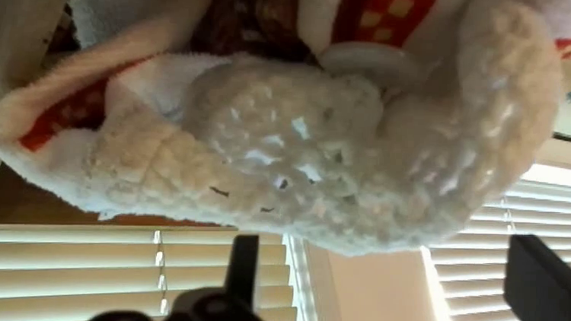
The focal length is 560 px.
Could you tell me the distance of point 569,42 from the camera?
6.47 inches

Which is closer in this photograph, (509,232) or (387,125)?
(387,125)

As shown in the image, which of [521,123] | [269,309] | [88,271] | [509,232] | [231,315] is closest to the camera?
[231,315]

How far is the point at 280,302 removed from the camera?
0.504m

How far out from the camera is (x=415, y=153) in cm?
15.3

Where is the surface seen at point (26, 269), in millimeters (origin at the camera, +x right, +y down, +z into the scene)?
(-183, 77, 391)

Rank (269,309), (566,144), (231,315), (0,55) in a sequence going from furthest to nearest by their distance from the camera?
(566,144), (269,309), (0,55), (231,315)

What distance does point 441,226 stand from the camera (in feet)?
0.504

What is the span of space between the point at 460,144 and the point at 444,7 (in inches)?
1.55

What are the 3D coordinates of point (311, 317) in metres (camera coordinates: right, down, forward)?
(0.023, 0.145, 0.507)

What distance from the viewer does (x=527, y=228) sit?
775 mm

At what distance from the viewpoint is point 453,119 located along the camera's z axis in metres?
0.150

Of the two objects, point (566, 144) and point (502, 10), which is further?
point (566, 144)

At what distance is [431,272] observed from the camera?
622 millimetres

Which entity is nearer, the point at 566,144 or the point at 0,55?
the point at 0,55

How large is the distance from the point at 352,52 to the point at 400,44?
0.014 m

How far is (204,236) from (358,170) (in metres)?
0.341

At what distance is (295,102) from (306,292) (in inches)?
14.99

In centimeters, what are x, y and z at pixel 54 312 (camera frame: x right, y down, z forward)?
(-16.3, 10.7, 38.9)

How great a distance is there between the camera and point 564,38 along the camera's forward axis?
160mm

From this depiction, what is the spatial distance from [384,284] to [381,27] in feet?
1.424

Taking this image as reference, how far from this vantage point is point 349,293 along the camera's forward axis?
1.720 feet
